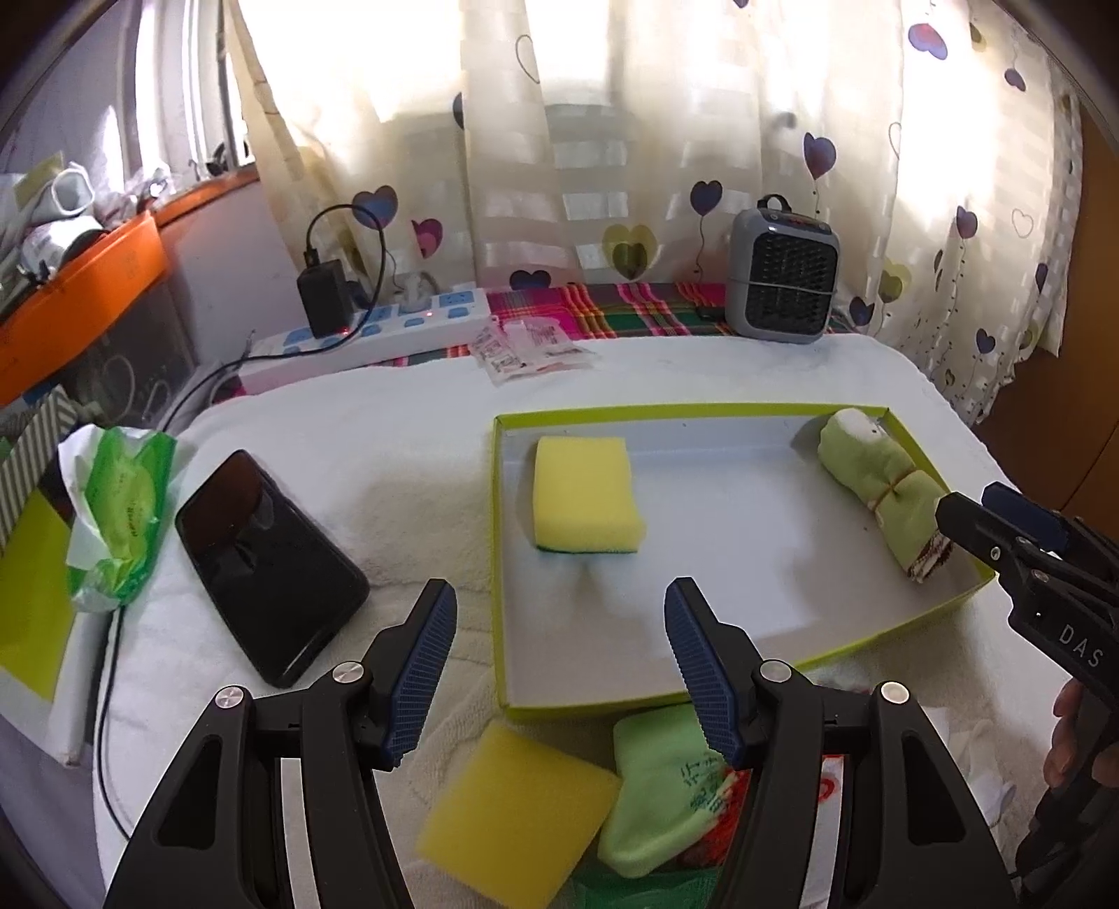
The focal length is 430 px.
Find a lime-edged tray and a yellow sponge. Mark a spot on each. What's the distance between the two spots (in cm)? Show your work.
Lime-edged tray: pixel (499, 559), depth: about 17.6 cm
Yellow sponge: pixel (585, 493), depth: about 19.2 cm
Gap across the image: about 4.6 cm
Depth gap = 19.2 - 17.6 = 1.6 cm
Total distance = sqrt(gap across the image^2 + depth gap^2) = sqrt(4.6^2 + 1.6^2) = 4.9 cm
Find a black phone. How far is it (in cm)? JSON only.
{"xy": [269, 567], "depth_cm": 18.5}
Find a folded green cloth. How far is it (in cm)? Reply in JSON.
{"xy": [665, 790], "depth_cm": 11.3}
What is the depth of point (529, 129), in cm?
30.3
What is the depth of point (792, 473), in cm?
24.1
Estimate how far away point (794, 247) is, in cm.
31.1
